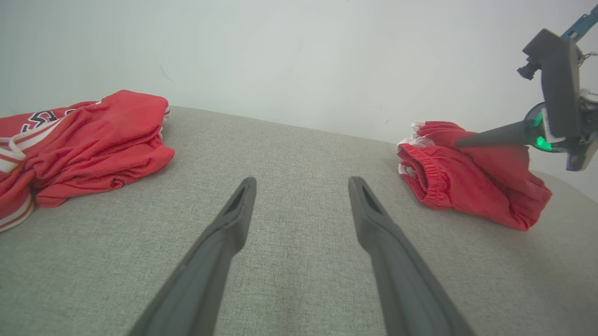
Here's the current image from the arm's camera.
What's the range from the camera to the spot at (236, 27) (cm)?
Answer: 49.6 centimetres
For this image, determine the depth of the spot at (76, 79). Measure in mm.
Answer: 544 millimetres
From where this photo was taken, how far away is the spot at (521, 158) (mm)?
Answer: 245 millimetres
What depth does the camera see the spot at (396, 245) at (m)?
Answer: 0.070 metres
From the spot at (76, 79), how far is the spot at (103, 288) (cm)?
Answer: 66.1 centimetres
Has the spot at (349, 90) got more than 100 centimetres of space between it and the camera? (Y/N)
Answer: N
